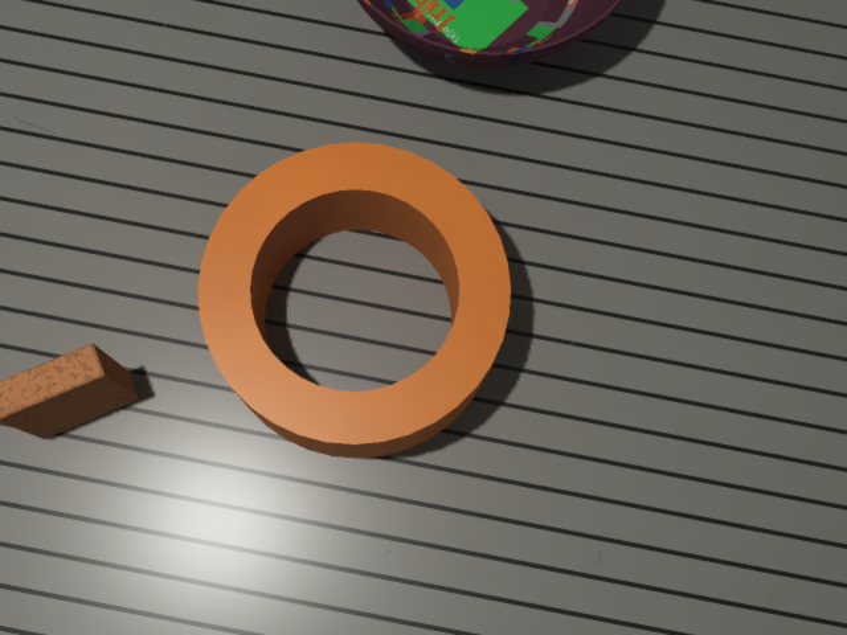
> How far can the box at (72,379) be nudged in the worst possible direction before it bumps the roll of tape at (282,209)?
3.6 cm
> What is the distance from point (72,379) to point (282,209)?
9.6 cm
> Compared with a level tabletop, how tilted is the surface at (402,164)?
0°
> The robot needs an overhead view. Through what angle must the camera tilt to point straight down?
14°
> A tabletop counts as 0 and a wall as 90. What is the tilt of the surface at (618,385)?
0°
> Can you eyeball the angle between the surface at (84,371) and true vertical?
90°
